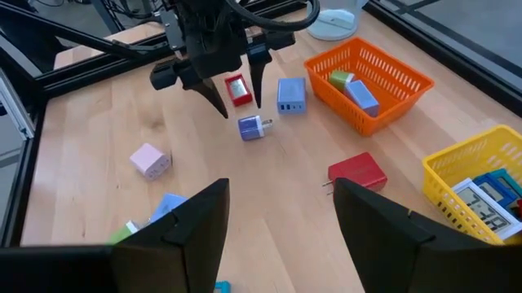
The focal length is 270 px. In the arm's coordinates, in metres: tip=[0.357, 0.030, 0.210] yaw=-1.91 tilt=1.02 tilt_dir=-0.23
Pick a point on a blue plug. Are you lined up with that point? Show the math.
Blue plug: at (254, 127)
Going straight down, the gripper lands at: (306, 286)
Offset right in the image ≈ -0.055 m
Offset up in the image ≈ 0.210 m
Image right, in the arm's axes = (cos(yaw), sin(yaw)) = (cos(-1.91), sin(-1.91)) = (-0.333, -0.943)
Image up, in the arm's axes = (-sin(yaw), cos(yaw)) = (0.943, -0.333)
Move = offset right × image right + offset up × image up = -0.055 × (-0.333, -0.943) + 0.210 × (0.943, -0.333) = (0.216, -0.018) m
Goal = tip + move = (0.357, 0.030) + (0.216, -0.018) = (0.573, 0.012) m
Distance to move = √(0.216² + (-0.018)²) = 0.217 m
Lined up (within 0.02 m)? 0.217 ≥ 0.02, so no
